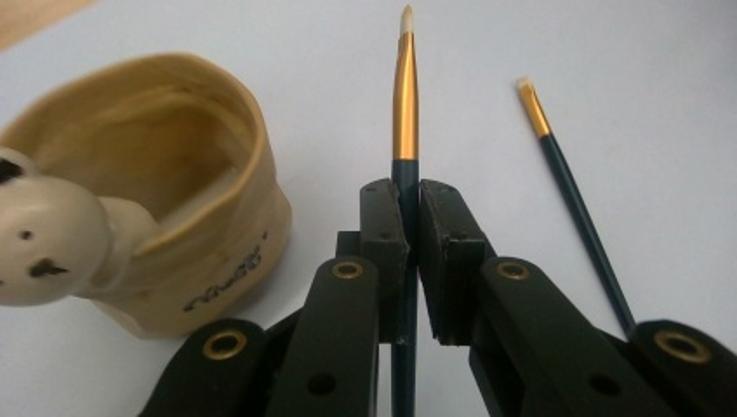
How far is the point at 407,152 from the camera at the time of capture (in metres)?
0.094

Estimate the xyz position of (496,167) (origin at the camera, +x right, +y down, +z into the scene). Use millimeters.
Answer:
(69, -22, 204)

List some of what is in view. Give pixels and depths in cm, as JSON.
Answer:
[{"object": "beige cup", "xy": [186, 164], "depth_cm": 16.7}, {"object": "thin brush", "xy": [404, 112], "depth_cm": 9.7}]

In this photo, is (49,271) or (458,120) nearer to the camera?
(49,271)

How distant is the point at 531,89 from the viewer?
21.8 centimetres

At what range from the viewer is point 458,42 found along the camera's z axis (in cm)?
24.0

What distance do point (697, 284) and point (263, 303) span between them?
211mm

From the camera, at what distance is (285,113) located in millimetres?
209

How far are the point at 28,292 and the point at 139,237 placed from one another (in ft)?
0.081

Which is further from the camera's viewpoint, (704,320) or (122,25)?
(122,25)

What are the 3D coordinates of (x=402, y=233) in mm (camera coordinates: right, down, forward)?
(7, 5, 76)

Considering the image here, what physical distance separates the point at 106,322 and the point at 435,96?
199mm

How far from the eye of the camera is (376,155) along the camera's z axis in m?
0.202

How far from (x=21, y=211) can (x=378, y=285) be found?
0.231 feet

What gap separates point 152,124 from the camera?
0.455 feet

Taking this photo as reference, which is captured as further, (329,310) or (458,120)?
(458,120)

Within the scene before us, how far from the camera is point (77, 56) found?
0.214 m

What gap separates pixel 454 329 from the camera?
0.080 m
